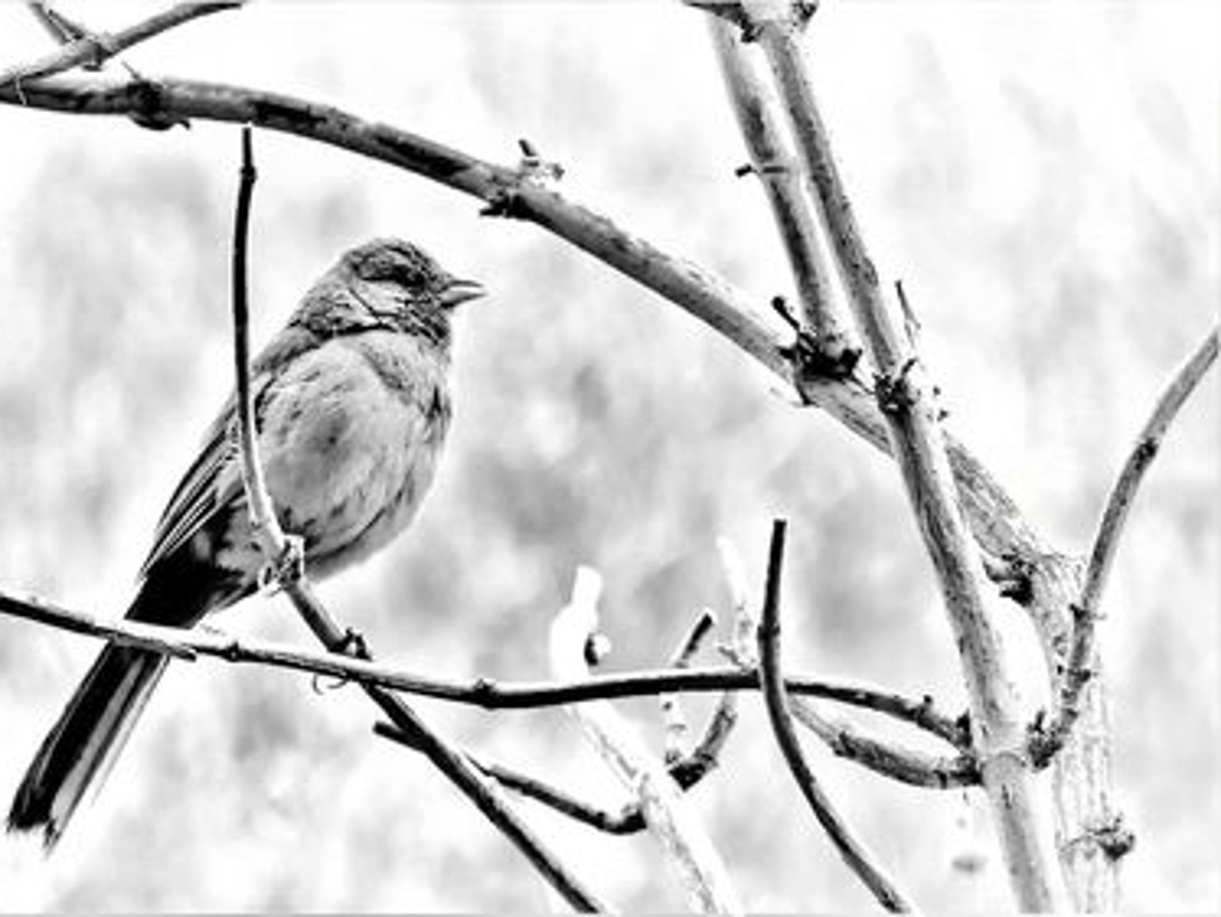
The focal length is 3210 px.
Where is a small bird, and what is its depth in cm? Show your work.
Position in the image: (315, 481)
Endpoints: (21, 827), (445, 272)
Size in pixels = √((445 - 21)² + (827 - 272)²) = 698 px
Physical size ≈ 15.5 cm
Depth = focal length · physical size / size in pixels = 3210 · 15.5 / 698 = 71.3 cm
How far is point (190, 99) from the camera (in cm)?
50.6
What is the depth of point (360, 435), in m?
0.708
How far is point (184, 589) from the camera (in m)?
0.719
